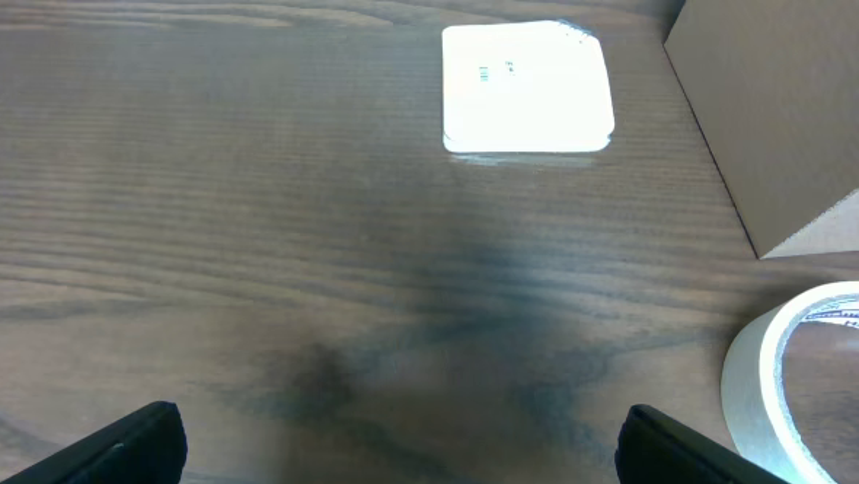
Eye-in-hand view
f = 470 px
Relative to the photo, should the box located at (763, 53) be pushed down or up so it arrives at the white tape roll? down
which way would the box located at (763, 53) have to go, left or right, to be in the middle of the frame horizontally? left
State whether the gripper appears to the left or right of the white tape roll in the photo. left
